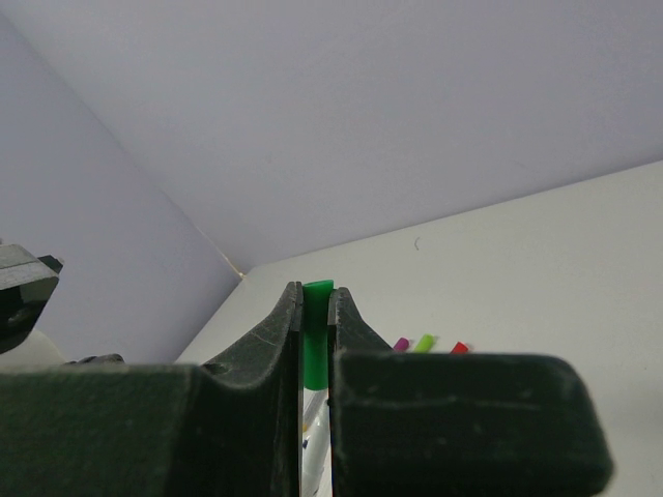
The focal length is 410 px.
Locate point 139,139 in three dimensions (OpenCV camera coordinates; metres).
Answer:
(-0.415, -0.221, 0.840)

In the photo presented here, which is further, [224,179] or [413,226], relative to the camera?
[224,179]

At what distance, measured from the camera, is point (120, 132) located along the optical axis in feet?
2.788

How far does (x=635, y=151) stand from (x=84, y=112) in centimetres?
95.8

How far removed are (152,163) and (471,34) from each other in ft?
2.262

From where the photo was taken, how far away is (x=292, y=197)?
2.529ft

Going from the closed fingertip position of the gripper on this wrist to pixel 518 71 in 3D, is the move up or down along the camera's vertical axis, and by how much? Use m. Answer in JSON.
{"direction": "up", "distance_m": 0.225}

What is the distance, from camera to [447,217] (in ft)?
2.131

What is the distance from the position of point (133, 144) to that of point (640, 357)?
3.006ft

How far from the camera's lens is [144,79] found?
72.6 centimetres

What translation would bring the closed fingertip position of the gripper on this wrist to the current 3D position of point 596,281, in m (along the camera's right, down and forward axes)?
(0.251, 0.018, 0.240)

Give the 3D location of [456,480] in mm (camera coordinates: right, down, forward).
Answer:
(8, 17, 29)

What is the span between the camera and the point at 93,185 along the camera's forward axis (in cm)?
81.1

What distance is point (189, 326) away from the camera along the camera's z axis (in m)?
0.900

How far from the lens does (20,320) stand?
0.540 feet

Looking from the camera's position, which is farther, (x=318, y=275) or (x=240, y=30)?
(x=318, y=275)

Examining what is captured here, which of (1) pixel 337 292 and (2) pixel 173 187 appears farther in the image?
(2) pixel 173 187

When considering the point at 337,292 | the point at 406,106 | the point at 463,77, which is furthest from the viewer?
the point at 406,106

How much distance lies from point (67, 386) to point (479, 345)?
419 mm

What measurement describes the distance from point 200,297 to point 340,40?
25.31 inches

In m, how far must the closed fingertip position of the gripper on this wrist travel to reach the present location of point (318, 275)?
0.598

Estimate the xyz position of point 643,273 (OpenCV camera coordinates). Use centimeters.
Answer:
(27.7, 2.6, 36.7)

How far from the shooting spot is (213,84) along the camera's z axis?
673 millimetres

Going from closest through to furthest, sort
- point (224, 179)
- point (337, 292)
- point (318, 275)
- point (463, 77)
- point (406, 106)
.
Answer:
point (337, 292)
point (463, 77)
point (406, 106)
point (318, 275)
point (224, 179)

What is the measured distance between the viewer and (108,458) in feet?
0.097

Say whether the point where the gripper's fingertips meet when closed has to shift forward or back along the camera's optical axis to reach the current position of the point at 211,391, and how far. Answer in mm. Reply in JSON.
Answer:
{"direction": "back", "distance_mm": 110}

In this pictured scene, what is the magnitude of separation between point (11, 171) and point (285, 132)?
495 mm
